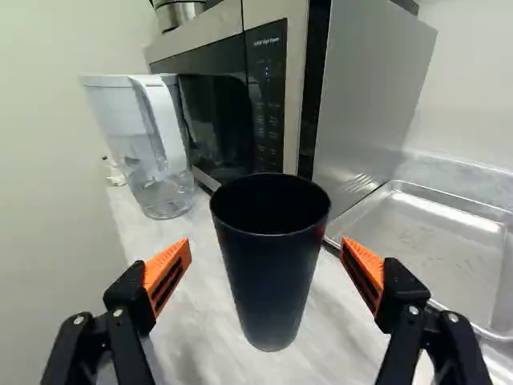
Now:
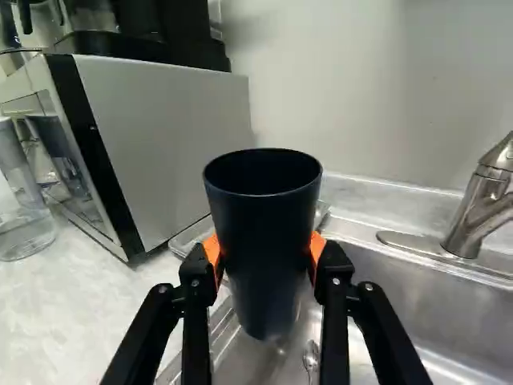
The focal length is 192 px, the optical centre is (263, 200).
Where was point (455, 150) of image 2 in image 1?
out of view
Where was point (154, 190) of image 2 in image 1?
[332, 168]
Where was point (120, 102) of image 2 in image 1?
[348, 44]
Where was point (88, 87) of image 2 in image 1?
[332, 15]
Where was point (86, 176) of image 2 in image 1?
[291, 141]
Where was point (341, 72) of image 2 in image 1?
out of view
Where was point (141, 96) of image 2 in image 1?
[362, 40]
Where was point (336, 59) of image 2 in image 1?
out of view
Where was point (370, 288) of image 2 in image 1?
on the gripper
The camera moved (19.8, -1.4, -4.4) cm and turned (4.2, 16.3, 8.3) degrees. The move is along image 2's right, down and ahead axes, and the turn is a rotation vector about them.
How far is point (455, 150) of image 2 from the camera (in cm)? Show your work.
Match in image 1: out of view, so can't triangulate
Depth ≈ 37.3 cm
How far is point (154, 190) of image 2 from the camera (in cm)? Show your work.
Match in image 1: (332, 168)
Lens distortion: small
Without the rotation = (332, 168) rotated by (-4.2, -16.3, -8.3) degrees = (270, 179)
Shift in x = 270 - 154 = 116 px
Pixels from centre = 270 - 263 = 7 px
Depth = (focal length × move right - pixels from centre × move ahead) / shift = (192 × 19.8 - 7 × (-4.4)) / 116 = (3801.6 - (-30.8)) / 116 = 3832.4 / 116 = 33.0 cm
